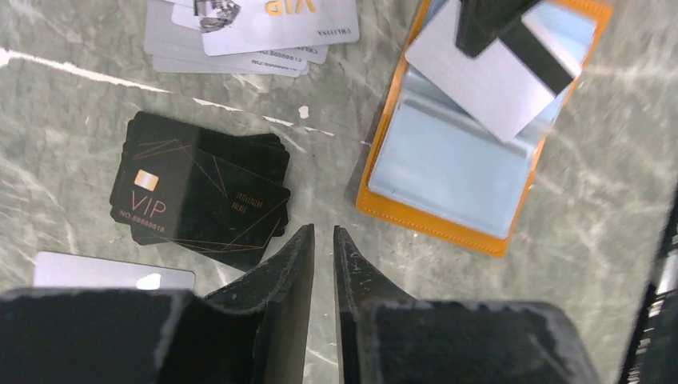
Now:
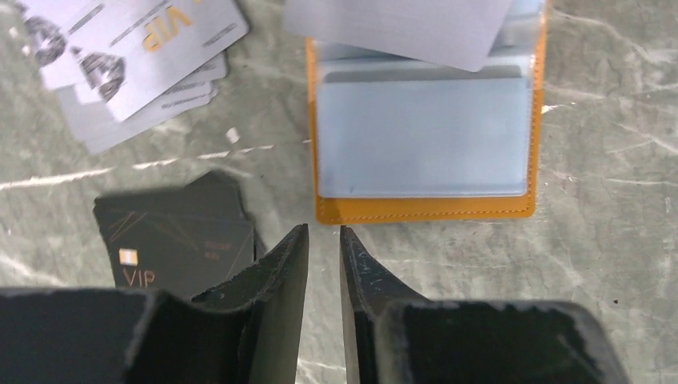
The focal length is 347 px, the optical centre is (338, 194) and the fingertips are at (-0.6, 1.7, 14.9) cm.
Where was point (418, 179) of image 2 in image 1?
[441, 202]
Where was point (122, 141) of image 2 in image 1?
[194, 72]
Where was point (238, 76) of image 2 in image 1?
[331, 69]
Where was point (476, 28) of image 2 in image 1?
[519, 115]
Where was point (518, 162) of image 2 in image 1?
[507, 215]
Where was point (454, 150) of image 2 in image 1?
[473, 189]
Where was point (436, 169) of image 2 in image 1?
[455, 199]
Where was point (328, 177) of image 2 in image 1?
[379, 175]
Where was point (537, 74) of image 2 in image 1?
[534, 161]
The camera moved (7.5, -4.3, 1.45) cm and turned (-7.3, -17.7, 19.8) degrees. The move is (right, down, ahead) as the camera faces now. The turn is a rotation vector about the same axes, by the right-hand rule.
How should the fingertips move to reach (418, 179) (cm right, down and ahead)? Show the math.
In image 1: (441, 202)
Lens distortion: small
Corrected for the turn = (441, 202) rotated by (7.3, 17.7, -19.8) degrees = (562, 94)
Parallax in x = 562 - 418 = 144 px
Pixels from centre = 562 - 338 = 224 px
Depth = (focal length * move right - pixels from centre * move ahead) / parallax = (347 * 7.5 - 224 * 1.45) / 144 = (2602.5 - 324.8) / 144 = 2277.7 / 144 = 15.8 cm
Right of the camera = (x - centre x) * depth / focal length = (418 - 338) * 15.8 / 347 = 3.6 cm
Down from the camera = (y - centre y) * depth / focal length = (179 - 194) * 15.8 / 347 = -0.7 cm
Offset = (right, down, depth) - fingertips = (3.6, -0.7, 15.8) - (-0.6, 1.7, 14.9) = (4.2, -2.4, 0.9) cm
Between the fingers? no
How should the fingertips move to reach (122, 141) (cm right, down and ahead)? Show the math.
In image 1: (194, 72)
Lens distortion: small
Corrected for the turn = (194, 72) rotated by (7.3, 17.7, -19.8) degrees = (266, 71)
Parallax in x = 266 - 122 = 144 px
Pixels from centre = 266 - 338 = -72 px
Depth = (focal length * move right - pixels from centre * move ahead) / parallax = (347 * 7.5 - (-72) * 1.45) / 144 = (2602.5 - (-104.4)) / 144 = 2706.9 / 144 = 18.8 cm
Right of the camera = (x - centre x) * depth / focal length = (122 - 338) * 18.8 / 347 = -11.7 cm
Down from the camera = (y - centre y) * depth / focal length = (141 - 194) * 18.8 / 347 = -2.9 cm
Offset = (right, down, depth) - fingertips = (-11.7, -2.9, 18.8) - (-0.6, 1.7, 14.9) = (-11.1, -4.6, 3.9) cm
Between the fingers? no
